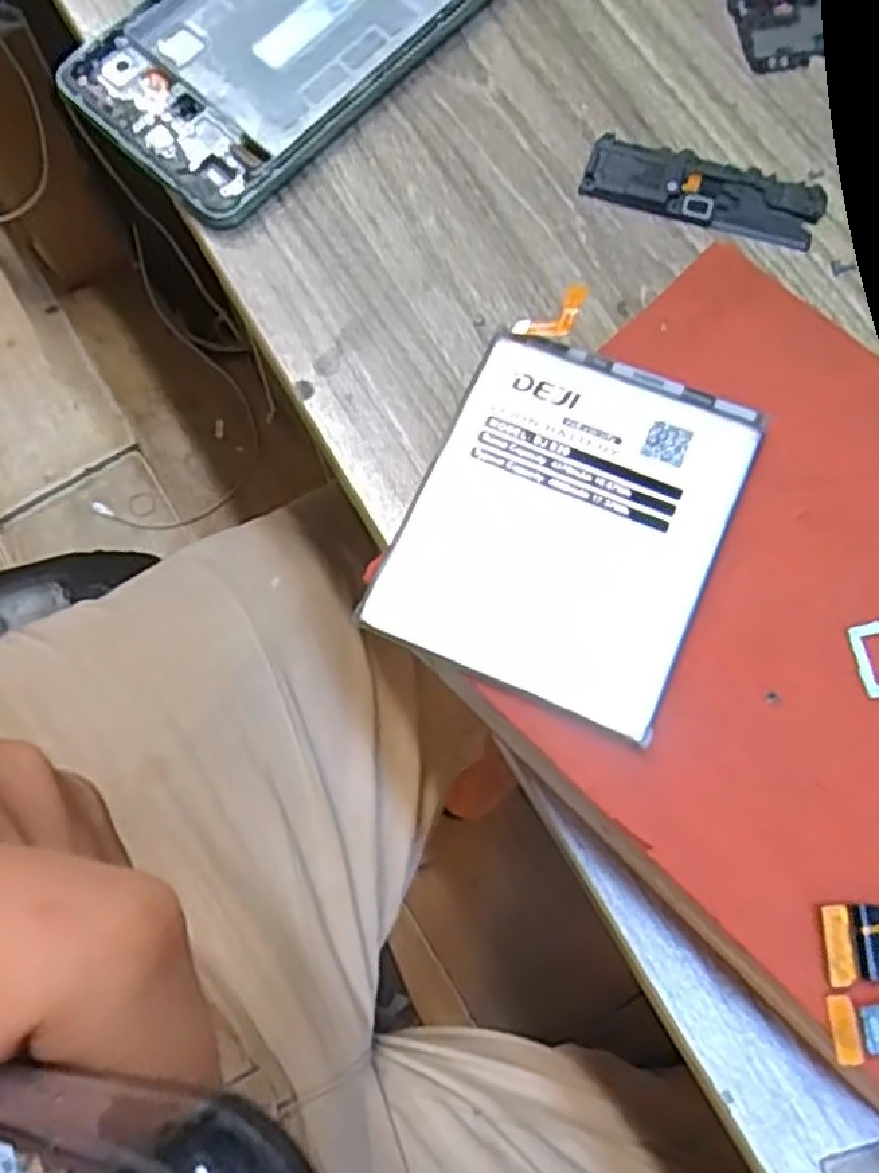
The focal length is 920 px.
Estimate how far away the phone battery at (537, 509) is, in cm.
18.9
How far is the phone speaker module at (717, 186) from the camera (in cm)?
25.8
